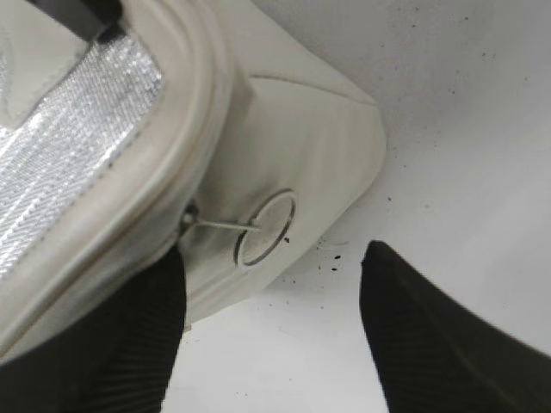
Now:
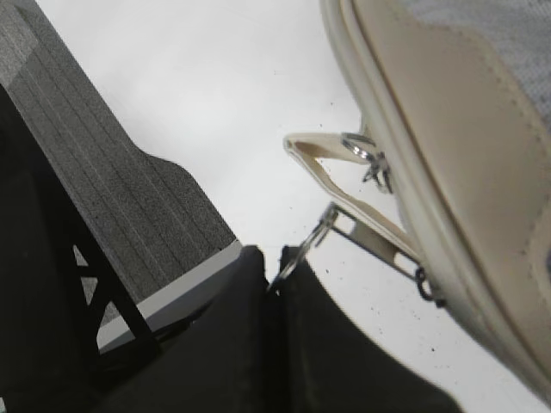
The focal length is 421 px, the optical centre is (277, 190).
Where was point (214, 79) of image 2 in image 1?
out of view
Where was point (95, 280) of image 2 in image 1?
out of view
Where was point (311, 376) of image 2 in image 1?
on the gripper
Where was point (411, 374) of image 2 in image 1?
on the gripper
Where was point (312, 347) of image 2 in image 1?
on the gripper
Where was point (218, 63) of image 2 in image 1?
out of view
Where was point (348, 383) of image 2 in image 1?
on the gripper
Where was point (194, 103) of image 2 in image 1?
out of view
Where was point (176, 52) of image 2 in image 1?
out of view
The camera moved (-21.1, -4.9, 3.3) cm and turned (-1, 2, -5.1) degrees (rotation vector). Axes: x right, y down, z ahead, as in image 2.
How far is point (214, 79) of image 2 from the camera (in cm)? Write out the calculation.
Same point in image 1: out of view, so can't triangulate
Depth ≈ 30.9 cm
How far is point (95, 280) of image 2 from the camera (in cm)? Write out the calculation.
Same point in image 1: out of view, so can't triangulate
Depth ≈ 43.9 cm
